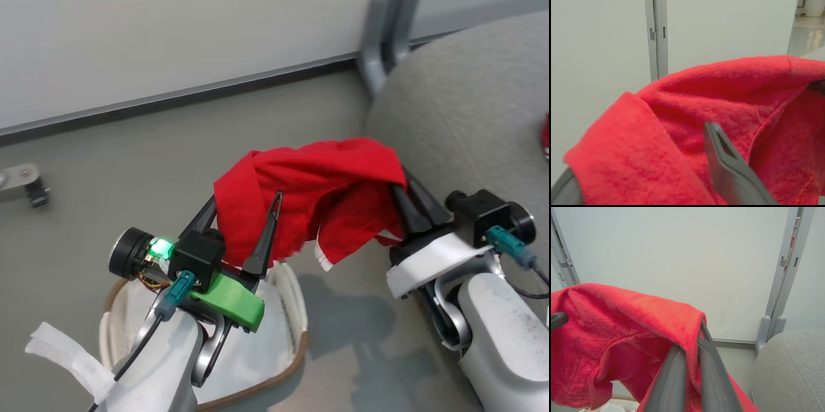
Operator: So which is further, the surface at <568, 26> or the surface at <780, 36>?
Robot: the surface at <780, 36>
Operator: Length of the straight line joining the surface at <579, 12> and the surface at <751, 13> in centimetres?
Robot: 78.0 centimetres
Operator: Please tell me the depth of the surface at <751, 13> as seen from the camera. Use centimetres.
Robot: 105.8 centimetres
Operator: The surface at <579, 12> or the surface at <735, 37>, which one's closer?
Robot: the surface at <579, 12>
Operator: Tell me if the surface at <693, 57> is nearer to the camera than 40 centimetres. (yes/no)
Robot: no
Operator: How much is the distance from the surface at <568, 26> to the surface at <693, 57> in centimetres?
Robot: 47.0 centimetres
